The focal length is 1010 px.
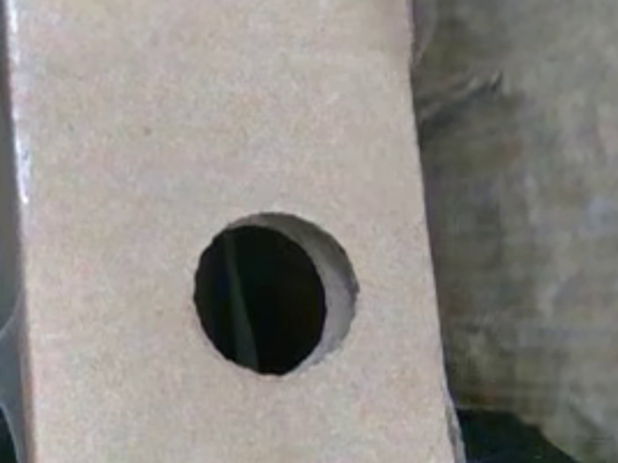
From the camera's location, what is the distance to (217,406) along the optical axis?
113 millimetres

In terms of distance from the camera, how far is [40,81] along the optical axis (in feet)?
0.37

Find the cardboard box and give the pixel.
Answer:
(215,330)

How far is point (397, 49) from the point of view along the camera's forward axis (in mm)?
130

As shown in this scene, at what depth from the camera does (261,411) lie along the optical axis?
0.377 feet

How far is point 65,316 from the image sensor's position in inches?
4.32

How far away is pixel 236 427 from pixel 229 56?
44 mm

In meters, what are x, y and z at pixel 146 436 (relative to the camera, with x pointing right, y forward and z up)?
(-0.018, 0.110, -0.023)

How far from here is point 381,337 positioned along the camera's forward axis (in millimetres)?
122

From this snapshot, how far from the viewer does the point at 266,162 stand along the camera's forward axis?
12.1 centimetres

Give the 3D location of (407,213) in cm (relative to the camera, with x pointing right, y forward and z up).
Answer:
(1.1, 12.6, 0.2)

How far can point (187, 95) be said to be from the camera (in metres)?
0.12
